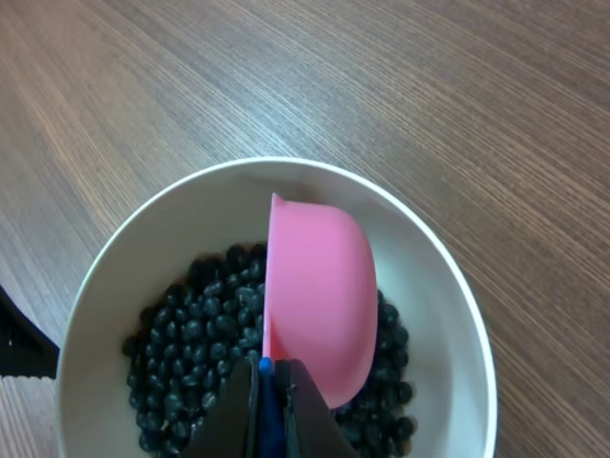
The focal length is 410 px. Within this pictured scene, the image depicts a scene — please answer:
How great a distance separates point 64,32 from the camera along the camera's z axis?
387mm

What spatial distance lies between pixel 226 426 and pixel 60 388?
13.9 centimetres

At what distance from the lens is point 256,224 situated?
206mm

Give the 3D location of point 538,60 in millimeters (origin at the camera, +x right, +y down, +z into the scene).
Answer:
(142, -103, 263)

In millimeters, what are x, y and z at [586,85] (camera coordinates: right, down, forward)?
(163, -83, 252)

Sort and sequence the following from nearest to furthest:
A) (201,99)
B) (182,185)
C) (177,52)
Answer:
(182,185), (201,99), (177,52)

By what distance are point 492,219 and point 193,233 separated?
0.548 ft

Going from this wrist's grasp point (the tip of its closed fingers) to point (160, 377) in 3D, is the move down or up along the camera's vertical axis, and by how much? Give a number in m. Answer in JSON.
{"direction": "down", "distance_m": 0.036}

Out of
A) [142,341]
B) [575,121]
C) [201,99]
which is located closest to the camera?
[142,341]

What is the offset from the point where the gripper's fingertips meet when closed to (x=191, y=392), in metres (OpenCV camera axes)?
(-0.047, 0.043, 0.098)

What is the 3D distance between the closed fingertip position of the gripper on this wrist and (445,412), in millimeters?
103

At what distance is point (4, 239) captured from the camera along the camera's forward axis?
0.33 metres

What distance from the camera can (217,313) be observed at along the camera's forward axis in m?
0.20

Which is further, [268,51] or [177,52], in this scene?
[177,52]

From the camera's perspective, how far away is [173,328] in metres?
0.20

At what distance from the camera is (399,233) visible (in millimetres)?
166

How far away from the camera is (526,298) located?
0.23 metres

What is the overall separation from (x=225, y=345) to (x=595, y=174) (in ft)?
0.72

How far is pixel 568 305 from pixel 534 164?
0.263ft

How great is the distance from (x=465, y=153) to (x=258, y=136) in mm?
138

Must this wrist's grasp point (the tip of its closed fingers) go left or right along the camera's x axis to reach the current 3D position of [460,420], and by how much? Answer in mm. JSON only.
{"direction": "right", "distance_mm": 64}

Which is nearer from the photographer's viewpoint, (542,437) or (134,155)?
(542,437)

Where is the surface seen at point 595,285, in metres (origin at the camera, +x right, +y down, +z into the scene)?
(0.148, 0.029, 0.223)

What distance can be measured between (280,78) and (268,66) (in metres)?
0.01

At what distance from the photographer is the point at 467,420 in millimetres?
150

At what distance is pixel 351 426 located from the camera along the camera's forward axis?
0.589 feet
